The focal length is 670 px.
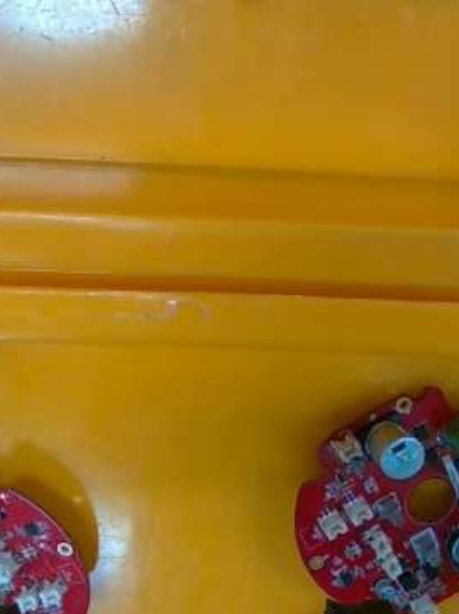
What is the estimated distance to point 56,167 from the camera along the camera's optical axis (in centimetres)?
21.8

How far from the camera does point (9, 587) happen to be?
256 mm

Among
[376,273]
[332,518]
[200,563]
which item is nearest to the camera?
[376,273]

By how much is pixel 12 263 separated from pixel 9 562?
0.472ft

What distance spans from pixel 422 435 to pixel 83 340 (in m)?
0.14

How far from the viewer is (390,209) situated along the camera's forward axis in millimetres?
189

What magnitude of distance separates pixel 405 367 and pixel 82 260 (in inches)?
5.38

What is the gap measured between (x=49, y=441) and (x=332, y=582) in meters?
0.12

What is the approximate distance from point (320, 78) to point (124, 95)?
0.06 meters

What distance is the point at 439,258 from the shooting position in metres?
0.17

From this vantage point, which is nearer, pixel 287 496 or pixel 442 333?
pixel 442 333

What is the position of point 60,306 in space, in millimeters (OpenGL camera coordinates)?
(-43, 0, -168)

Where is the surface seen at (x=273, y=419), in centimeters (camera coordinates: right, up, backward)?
(1.6, -4.3, -25.3)

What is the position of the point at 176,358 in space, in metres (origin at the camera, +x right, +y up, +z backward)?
(-0.019, -0.019, -0.243)

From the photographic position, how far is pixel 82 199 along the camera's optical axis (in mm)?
178

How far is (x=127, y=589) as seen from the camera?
27.5 cm

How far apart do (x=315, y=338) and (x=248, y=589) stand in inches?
5.92

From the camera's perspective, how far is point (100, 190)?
0.621 feet

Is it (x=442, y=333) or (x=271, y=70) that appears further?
(x=271, y=70)

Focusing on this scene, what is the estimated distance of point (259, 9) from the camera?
0.687 ft

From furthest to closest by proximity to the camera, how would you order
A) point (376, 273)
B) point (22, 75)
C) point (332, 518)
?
1. point (332, 518)
2. point (22, 75)
3. point (376, 273)

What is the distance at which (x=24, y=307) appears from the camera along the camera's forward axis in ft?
0.55

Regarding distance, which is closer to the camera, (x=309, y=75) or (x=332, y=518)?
(x=309, y=75)
